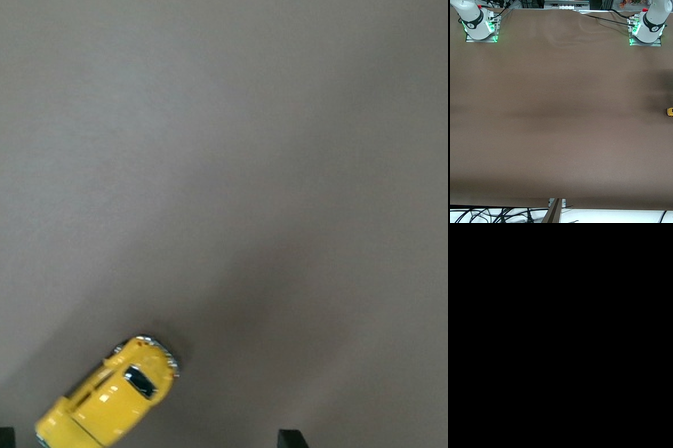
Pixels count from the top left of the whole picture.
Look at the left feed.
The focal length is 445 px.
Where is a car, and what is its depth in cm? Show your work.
Location: (106, 401)
Edges: (86, 377), (133, 427)
Size in pixels = √((133 − 86)² + (427 − 377)²) = 69 px
Real size ≈ 4.5 cm
Depth = focal length × real size ÷ size in pixels = 445 × 4.5 ÷ 69 = 29.0 cm
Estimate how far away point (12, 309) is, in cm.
29.2
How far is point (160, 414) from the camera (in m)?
0.310
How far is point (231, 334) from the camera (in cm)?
30.5
